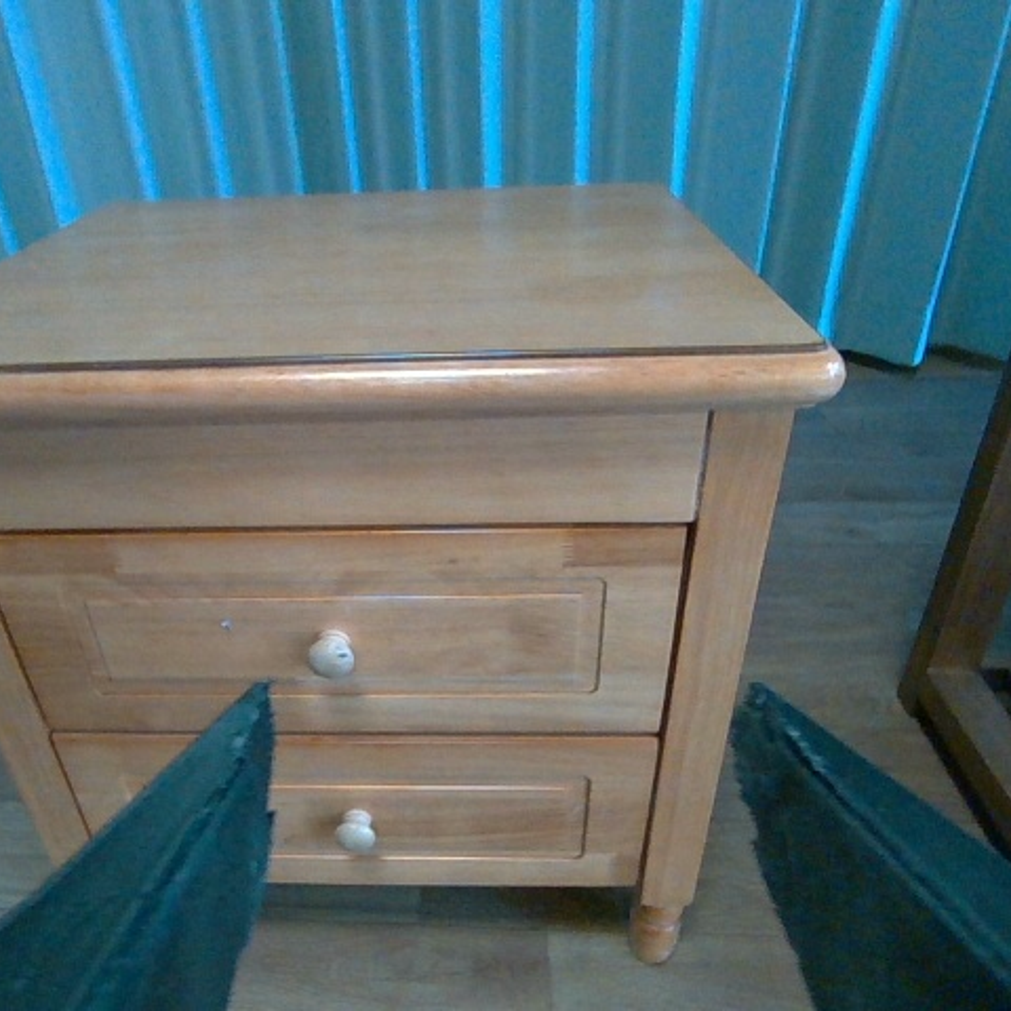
Input: Suppose someone pokes the round pale knob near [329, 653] so it slides left in the picture; does it go away from the centre or toward the centre of the frame?
[a] toward the centre [b] away from the centre
Output: [b]
Input: Would the round pale knob have to move leftward in the picture to reach its centre?
[a] yes [b] no
Output: [b]
